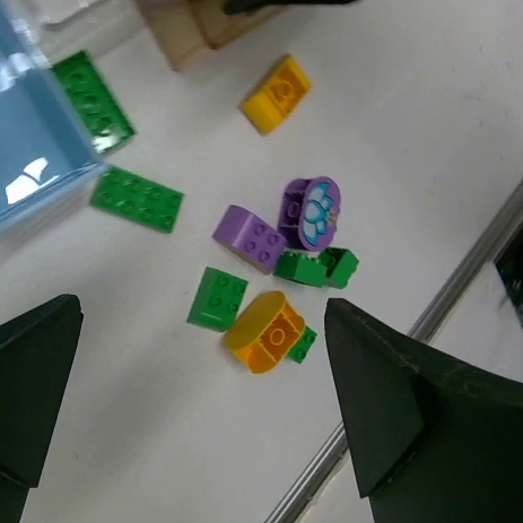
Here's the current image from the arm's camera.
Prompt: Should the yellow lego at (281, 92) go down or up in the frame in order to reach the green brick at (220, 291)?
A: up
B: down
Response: B

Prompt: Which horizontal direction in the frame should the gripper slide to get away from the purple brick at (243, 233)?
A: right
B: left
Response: B

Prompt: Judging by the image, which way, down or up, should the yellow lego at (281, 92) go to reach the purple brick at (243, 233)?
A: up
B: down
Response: B

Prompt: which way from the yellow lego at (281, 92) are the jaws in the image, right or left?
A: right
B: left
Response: B

